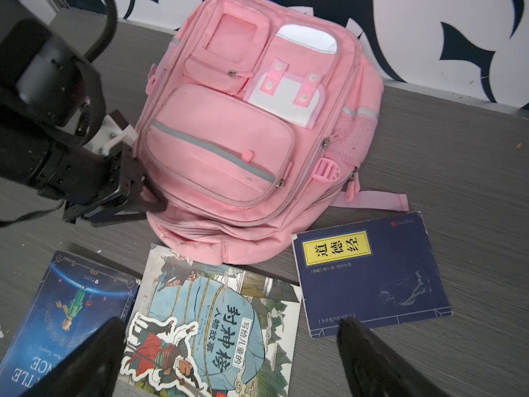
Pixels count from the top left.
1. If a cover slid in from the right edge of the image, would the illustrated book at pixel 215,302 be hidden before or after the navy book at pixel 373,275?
After.
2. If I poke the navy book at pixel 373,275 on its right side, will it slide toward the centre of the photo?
Yes.
